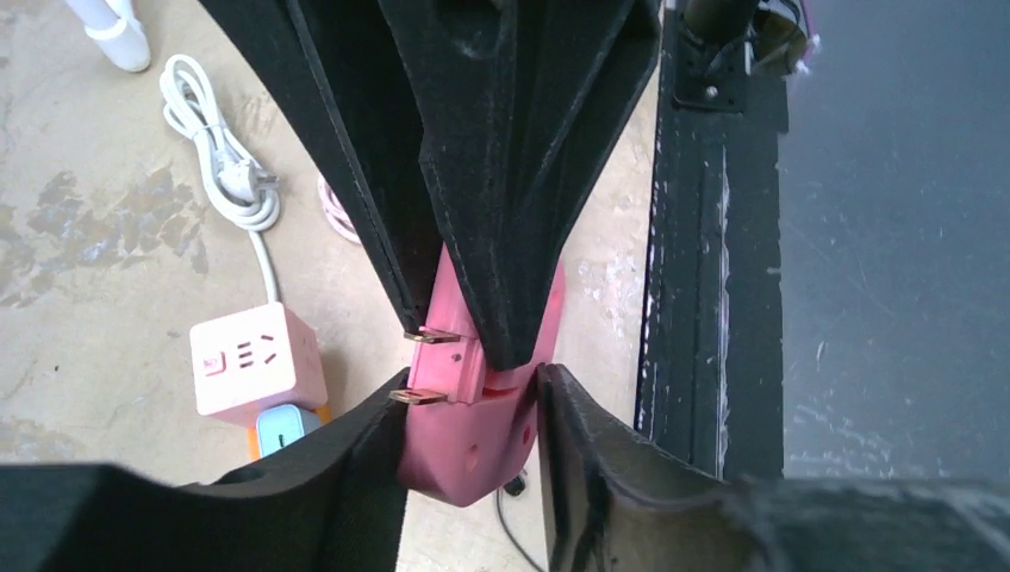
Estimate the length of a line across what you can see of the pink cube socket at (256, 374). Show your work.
True size ~ 6.2 cm
Edge pixels: (240, 312), (266, 408)
Size in pixels = sqrt((266 - 240)**2 + (408 - 312)**2) = 99 px
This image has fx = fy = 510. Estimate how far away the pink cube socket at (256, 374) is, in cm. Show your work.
Distance = focal length * true size / size in pixels = 510 * 6.2 / 99 = 31.9 cm
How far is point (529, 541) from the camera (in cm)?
36.3
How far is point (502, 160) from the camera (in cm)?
8.0
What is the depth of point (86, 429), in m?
0.38
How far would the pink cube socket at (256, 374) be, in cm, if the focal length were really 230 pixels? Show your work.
Distance = focal length * true size / size in pixels = 230 * 6.2 / 99 = 14.4 cm
